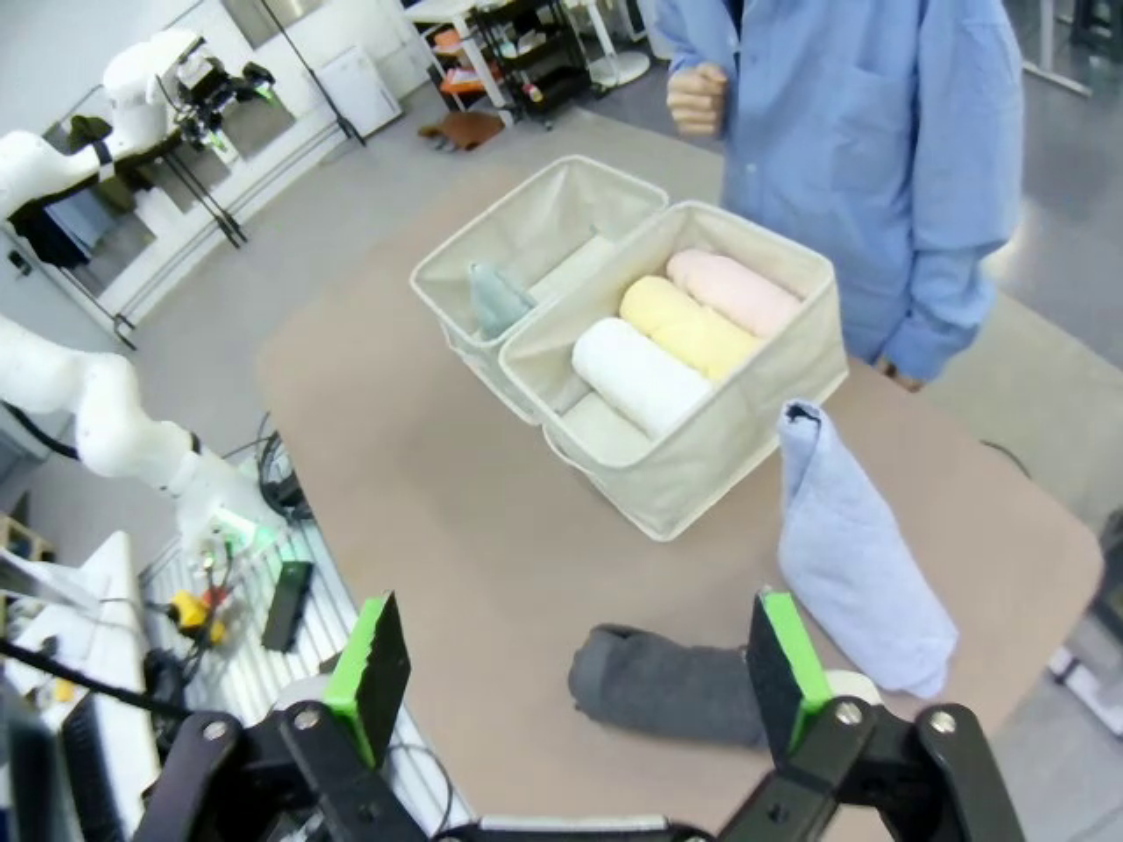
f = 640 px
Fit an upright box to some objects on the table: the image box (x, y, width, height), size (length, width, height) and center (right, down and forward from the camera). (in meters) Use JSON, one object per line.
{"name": "light blue folded cloth", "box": [779, 402, 179, 296], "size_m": [0.203, 0.081, 0.188], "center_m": [0.226, 0.114, 0.427]}
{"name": "dark gray rolled cloth", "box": [569, 624, 198, 123], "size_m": [0.156, 0.078, 0.081], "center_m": [0.093, 0.221, 0.483]}
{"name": "beige fabric storage bin", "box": [500, 202, 348, 338], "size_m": [0.301, 0.238, 0.143], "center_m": [0.117, -0.060, 0.632]}

